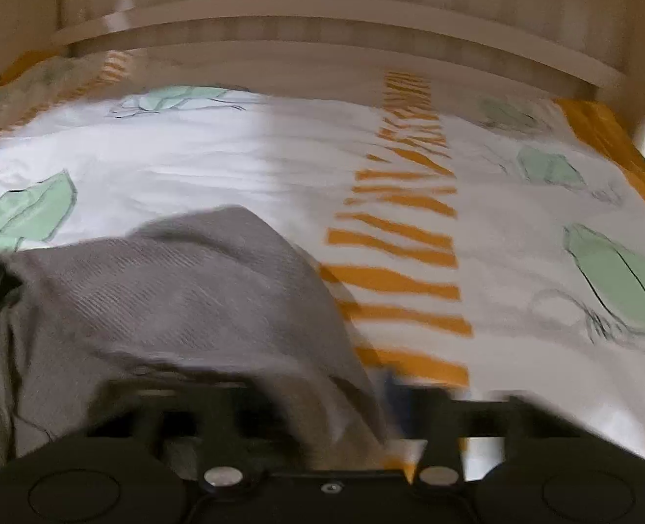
For this image, determine the depth of the point at (303,508). Measure in millimeters. A rough figure will do.

48

How far back from the lens is the leaf-printed bedsheet near (241,160), in millimeters? A rough figure will do.

396

